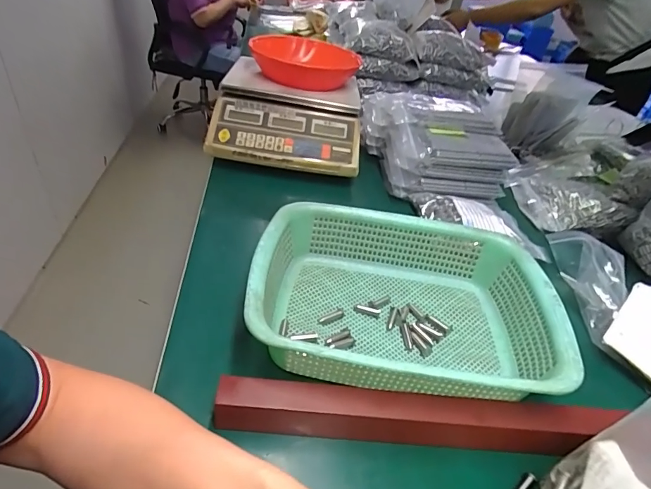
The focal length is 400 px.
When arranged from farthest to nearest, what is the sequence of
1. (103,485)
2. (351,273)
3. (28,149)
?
(28,149) → (351,273) → (103,485)

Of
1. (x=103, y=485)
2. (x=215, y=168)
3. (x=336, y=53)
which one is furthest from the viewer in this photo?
(x=336, y=53)

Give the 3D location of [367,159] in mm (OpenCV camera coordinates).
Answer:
(81, -163, 780)

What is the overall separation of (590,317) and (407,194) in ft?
1.006

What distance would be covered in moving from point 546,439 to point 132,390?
13.28 inches

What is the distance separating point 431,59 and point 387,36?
113 millimetres

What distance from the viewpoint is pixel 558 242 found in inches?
22.93

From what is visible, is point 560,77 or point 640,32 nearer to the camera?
point 560,77

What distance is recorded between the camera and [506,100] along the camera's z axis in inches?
36.54

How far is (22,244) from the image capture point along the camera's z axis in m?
1.394

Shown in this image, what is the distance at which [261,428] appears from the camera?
331mm

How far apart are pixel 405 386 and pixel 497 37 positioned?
1655mm

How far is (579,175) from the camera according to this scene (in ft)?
2.450

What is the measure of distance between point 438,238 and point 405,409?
0.224 m

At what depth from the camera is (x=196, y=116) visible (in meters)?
2.236

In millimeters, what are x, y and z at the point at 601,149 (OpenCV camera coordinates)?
(529, -183, 786)

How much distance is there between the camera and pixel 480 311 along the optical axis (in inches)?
18.80

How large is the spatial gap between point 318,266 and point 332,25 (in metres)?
0.899

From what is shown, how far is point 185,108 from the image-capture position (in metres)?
2.189

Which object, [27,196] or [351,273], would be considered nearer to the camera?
[351,273]

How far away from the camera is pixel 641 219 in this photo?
617 mm

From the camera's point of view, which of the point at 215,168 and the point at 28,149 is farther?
the point at 28,149

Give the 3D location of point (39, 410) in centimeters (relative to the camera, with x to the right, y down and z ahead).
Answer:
(-19.5, 11.3, 27.2)
